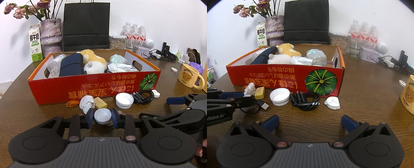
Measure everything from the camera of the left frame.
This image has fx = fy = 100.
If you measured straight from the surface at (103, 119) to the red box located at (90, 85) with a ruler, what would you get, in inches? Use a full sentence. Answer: The real-world distance between the surface at (103, 119) and the red box located at (90, 85) is approximately 3.5 inches.
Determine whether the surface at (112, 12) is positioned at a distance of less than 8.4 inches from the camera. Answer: no
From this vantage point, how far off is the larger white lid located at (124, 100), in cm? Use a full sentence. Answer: The larger white lid located at (124, 100) appears at a camera distance of 20.8 centimetres.
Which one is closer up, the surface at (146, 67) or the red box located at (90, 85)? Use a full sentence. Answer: Looking at the surface at (146, 67) and the red box located at (90, 85), what sits nearer the lens is the red box located at (90, 85).
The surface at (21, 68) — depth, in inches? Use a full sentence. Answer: The surface at (21, 68) is at a depth of 21.9 inches.
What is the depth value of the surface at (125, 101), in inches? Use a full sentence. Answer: In camera coordinates, the surface at (125, 101) has a depth of 8.1 inches.
